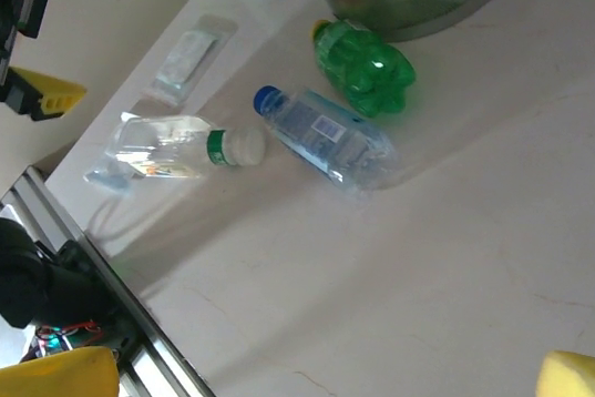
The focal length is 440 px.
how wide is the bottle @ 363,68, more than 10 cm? No.
